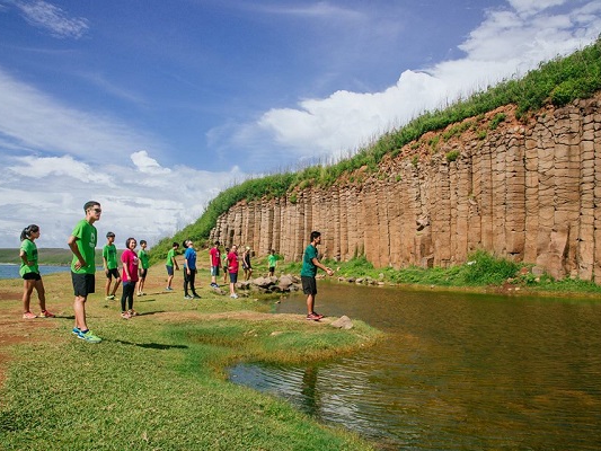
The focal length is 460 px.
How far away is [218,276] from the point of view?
29.9 m

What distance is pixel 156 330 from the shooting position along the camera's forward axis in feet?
34.9

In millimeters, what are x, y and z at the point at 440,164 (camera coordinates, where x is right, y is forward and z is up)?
(9173, 30503, 4034)

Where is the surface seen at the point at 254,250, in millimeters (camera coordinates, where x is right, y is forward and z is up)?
(-4699, 46765, -2575)

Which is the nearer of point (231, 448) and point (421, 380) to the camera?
point (231, 448)

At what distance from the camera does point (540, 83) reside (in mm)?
25782

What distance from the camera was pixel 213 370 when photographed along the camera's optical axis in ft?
26.7

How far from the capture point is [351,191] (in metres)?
38.2

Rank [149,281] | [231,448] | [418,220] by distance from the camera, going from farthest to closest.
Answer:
[418,220], [149,281], [231,448]

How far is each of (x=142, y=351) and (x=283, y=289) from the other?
49.0 feet

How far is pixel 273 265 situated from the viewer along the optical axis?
2593 cm

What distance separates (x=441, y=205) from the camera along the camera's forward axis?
29609 mm

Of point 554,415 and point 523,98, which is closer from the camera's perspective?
point 554,415

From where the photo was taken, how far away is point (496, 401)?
689 cm

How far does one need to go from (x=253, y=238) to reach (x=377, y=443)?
1669 inches

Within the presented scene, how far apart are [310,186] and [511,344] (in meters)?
34.1

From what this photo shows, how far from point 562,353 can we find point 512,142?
18129mm

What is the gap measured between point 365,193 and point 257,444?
3257 cm

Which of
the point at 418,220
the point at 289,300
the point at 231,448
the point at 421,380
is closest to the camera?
the point at 231,448

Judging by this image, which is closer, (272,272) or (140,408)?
(140,408)

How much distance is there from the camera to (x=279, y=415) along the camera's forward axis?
5793 mm

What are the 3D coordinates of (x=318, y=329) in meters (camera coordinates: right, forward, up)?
(0.44, 11.32, -2.56)

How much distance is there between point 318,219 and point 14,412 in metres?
36.5
